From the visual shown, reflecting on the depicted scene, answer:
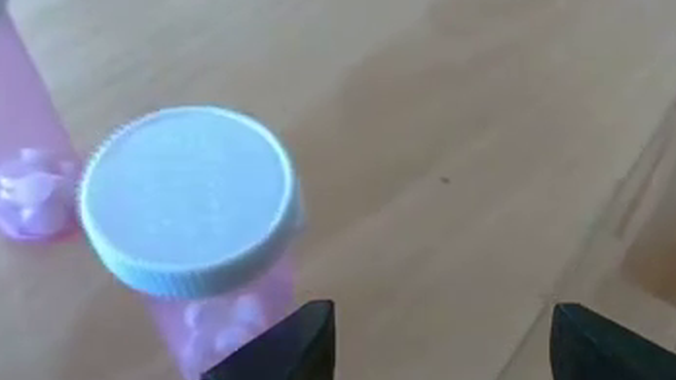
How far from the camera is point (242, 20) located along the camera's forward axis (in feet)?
0.646

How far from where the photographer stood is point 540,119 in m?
0.175

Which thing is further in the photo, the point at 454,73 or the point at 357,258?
the point at 454,73

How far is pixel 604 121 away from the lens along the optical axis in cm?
17.5

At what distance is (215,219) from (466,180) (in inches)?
3.79

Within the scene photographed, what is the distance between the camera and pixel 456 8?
0.667 ft

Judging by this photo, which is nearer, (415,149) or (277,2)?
(415,149)

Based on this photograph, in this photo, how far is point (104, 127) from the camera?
0.170 metres

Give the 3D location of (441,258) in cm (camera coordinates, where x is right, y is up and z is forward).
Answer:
(2.5, -1.6, 14.8)

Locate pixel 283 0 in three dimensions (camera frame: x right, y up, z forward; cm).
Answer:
(-1.6, 5.9, 20.3)

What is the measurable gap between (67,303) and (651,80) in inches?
6.74

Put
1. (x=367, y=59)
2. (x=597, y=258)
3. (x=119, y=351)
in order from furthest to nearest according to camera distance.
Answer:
(x=597, y=258)
(x=367, y=59)
(x=119, y=351)

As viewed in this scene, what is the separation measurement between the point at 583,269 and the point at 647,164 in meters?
0.091

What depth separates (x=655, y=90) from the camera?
0.184 meters

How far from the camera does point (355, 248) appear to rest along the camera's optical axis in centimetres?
14.9

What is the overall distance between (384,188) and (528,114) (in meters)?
0.050

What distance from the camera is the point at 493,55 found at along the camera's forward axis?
191 millimetres

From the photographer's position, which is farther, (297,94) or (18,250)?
(297,94)

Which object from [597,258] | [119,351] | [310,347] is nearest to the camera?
[310,347]

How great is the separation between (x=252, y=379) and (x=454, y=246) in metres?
0.085

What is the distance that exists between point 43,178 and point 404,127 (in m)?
0.088

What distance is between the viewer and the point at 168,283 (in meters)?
0.076

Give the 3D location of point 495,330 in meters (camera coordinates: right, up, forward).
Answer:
(0.035, -0.031, 0.137)
